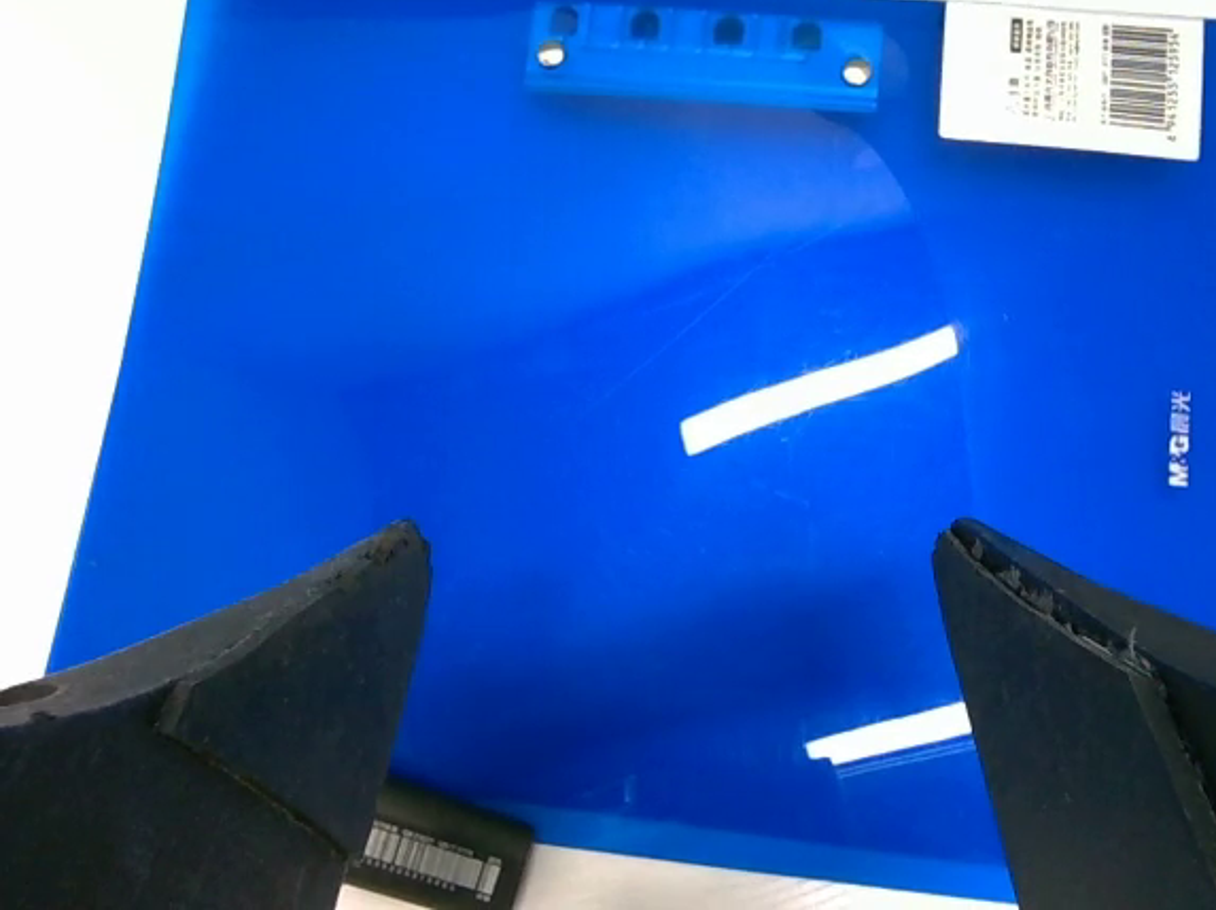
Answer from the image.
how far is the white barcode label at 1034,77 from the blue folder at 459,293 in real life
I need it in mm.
169 mm
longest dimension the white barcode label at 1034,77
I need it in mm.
70 mm
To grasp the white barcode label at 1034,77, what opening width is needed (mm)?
38 mm
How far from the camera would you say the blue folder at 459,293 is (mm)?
231 mm
